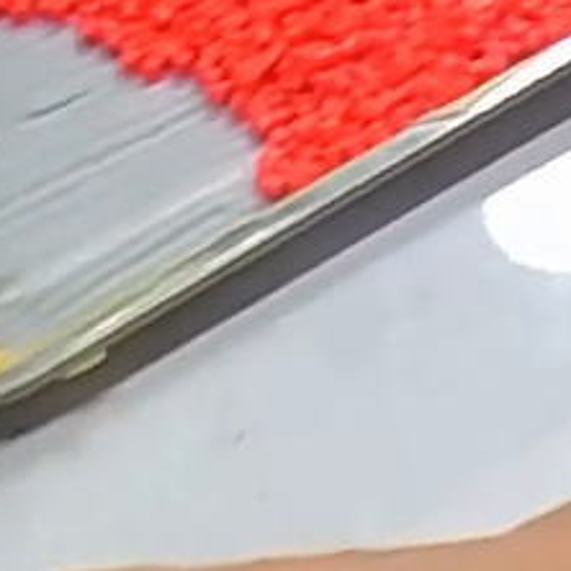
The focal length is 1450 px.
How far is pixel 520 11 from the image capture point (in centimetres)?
55.6

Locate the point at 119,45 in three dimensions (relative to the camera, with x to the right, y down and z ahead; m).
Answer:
(-0.066, -0.095, 0.570)

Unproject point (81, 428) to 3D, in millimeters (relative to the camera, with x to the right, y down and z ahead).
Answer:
(-62, 44, 440)

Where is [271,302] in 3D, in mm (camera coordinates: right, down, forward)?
(-5, 5, 477)

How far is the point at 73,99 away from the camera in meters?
0.552

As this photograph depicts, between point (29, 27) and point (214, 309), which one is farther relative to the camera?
point (29, 27)

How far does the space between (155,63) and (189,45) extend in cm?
1.5

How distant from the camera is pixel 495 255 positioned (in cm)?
51.7

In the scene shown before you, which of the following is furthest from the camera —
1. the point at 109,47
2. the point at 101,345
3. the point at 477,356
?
the point at 109,47

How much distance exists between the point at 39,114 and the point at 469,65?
0.528ft

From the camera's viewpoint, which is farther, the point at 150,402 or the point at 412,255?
the point at 412,255

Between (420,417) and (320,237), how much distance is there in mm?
68

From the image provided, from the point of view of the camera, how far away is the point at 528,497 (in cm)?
47.4

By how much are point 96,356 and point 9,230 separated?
79mm

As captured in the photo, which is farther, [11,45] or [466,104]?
[11,45]

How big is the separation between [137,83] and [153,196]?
0.069 m

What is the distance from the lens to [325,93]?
1.718 ft

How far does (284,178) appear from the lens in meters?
0.502

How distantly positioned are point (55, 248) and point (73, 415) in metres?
0.075

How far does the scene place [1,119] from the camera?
0.536 m

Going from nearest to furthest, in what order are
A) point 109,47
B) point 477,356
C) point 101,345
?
point 101,345, point 477,356, point 109,47

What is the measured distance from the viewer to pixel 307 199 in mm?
471

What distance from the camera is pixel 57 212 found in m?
0.504
